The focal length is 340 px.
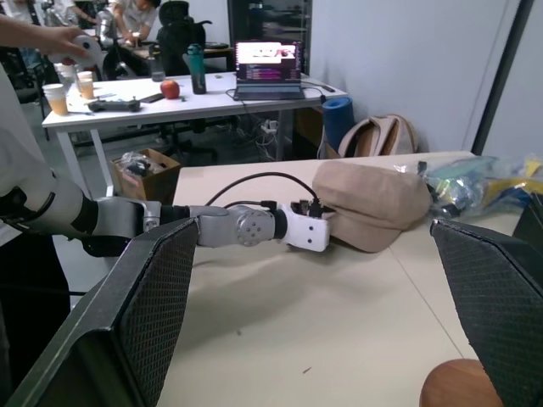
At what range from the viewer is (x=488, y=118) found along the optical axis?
110.5 centimetres

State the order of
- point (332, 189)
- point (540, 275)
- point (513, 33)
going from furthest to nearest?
1. point (513, 33)
2. point (332, 189)
3. point (540, 275)

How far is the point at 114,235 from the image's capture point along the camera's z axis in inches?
15.32

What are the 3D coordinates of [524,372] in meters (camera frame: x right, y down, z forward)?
(0.053, 0.035, 0.068)

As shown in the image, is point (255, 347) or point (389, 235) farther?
point (389, 235)

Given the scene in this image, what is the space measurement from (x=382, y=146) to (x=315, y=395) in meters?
1.31

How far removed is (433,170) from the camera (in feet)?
2.26

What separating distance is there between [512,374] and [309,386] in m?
0.34

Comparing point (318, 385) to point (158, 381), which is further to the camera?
point (318, 385)

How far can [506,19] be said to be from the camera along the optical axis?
0.97 m

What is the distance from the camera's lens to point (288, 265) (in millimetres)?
531

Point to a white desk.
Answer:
(194, 97)

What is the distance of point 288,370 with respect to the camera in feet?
1.25

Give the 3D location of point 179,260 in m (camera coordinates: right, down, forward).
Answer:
(-0.022, 0.015, 0.085)

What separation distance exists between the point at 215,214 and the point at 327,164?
10.55 inches

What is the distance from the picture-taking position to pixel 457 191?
630 millimetres

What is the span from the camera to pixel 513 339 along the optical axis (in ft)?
0.23

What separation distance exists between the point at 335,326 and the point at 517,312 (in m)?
0.39

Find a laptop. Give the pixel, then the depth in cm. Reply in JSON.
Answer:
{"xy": [267, 60], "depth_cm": 156.3}
